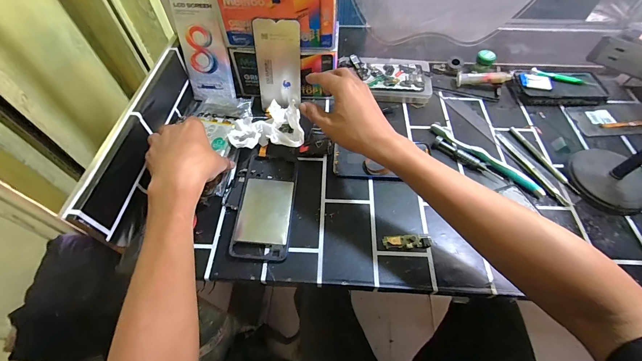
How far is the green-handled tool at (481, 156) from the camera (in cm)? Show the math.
Edge pixels: (431, 125), (545, 195)
Real size across the line of sight ≈ 21.0 cm
Size in the image = sqrt((545 - 431)^2 + (195 - 125)^2) = 134 px
Focal length ≈ 290 px
Depth = focal length * real size / size in the image = 290 * 21.0 / 134 = 45.4 cm
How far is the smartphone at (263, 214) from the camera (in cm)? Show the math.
Edge pixels: (269, 157), (256, 260)
Real size across the line of sight ≈ 14.6 cm
Size in the image = sqrt((269 - 256)^2 + (260 - 157)^2) = 104 px
Depth = focal length * real size / size in the image = 290 * 14.6 / 104 = 40.7 cm
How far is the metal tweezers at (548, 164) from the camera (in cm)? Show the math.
Edge pixels: (509, 128), (578, 194)
Real size across the line of sight ≈ 14.9 cm
Size in the image = sqrt((578 - 509)^2 + (194 - 128)^2) = 95 px
Depth = focal length * real size / size in the image = 290 * 14.9 / 95 = 45.5 cm
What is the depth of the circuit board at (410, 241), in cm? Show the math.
Edge pixels: (382, 243), (432, 240)
Real size across the line of sight ≈ 6.6 cm
Size in the image = sqrt((432 - 382)^2 + (243 - 240)^2) = 50 px
Depth = focal length * real size / size in the image = 290 * 6.6 / 50 = 38.3 cm
